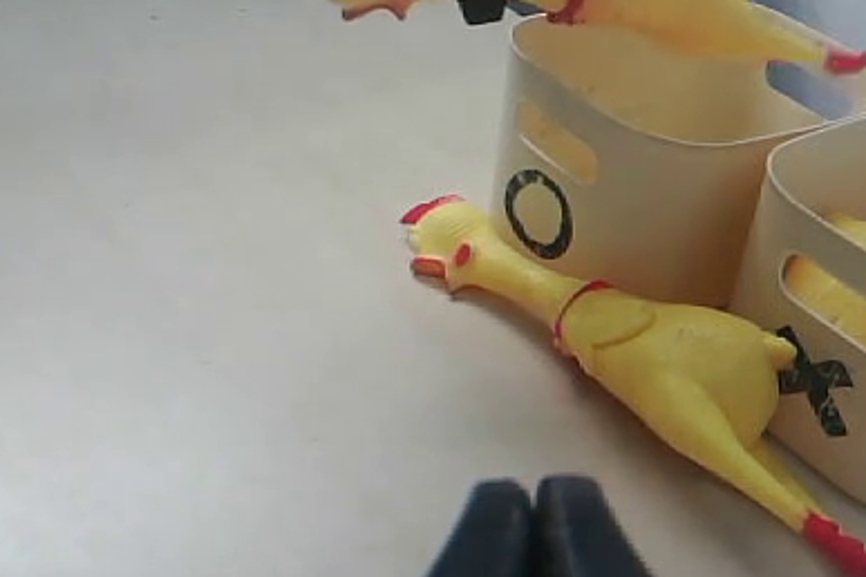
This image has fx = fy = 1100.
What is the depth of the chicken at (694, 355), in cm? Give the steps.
True span ≈ 7.1 cm
Edge pixels: (647, 423), (724, 314)
Span in pixels = √((724 − 647)² + (423 − 314)²) = 133 px
Depth = focal length × true span ÷ span in pixels = 1100 × 7.1 ÷ 133 = 58.7 cm
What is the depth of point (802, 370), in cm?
58.4
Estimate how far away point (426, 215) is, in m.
0.705
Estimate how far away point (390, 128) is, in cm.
84.8
